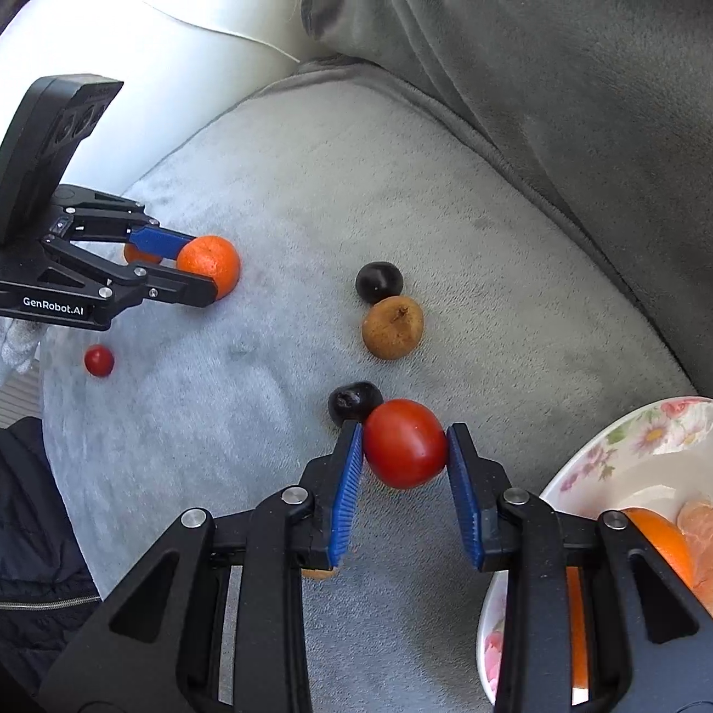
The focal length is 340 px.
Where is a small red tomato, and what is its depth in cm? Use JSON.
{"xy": [403, 436], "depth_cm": 10.9}
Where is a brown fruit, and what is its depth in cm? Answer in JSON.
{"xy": [394, 323], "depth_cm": 14.4}
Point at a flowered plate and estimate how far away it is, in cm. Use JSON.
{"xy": [674, 451], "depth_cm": 11.2}
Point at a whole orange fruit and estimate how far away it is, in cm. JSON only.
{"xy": [208, 256], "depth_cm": 16.9}
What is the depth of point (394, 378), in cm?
15.9
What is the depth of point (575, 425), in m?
0.140
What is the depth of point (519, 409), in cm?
14.6
